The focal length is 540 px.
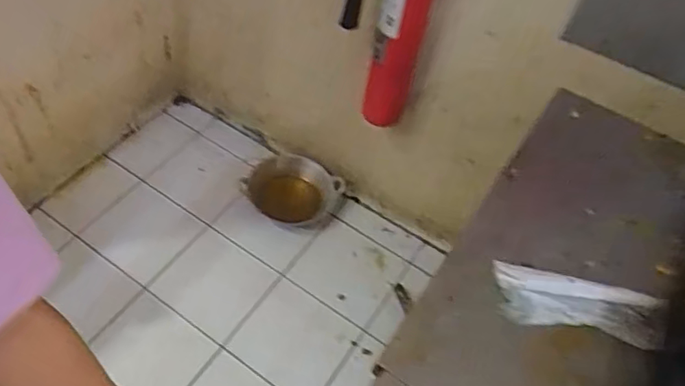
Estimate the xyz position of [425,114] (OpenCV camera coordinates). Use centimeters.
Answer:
(23.3, -22.7, 163.5)

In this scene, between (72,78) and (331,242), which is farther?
(331,242)

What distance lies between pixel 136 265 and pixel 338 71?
946 mm

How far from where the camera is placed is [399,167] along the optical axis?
1837mm

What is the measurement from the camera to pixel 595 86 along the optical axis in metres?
1.307

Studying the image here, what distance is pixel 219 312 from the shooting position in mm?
1666

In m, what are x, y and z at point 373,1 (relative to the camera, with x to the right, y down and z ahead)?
(0.070, -0.472, 1.386)

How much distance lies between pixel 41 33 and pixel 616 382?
1.560 m

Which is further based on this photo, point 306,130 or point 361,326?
point 306,130

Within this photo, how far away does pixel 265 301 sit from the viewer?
1728 millimetres

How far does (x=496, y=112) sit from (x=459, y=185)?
0.308 meters

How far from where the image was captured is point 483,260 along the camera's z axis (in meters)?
0.800

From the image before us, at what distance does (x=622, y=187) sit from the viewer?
0.985 metres

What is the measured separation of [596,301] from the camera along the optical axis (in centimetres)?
78.7

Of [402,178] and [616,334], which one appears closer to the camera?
[616,334]

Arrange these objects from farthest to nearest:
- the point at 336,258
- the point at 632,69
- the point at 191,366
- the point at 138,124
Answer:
the point at 138,124 > the point at 336,258 > the point at 191,366 > the point at 632,69

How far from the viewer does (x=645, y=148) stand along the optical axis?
1.029 meters

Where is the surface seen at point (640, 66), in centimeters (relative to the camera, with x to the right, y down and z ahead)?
(59.5, -25.6, 122.1)

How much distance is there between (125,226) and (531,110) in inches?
53.86

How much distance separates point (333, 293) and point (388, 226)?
0.376 metres

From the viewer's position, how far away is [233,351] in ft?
5.207

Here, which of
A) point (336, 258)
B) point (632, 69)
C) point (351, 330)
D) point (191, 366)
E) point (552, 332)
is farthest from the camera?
point (336, 258)

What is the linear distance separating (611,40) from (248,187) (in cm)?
119.0
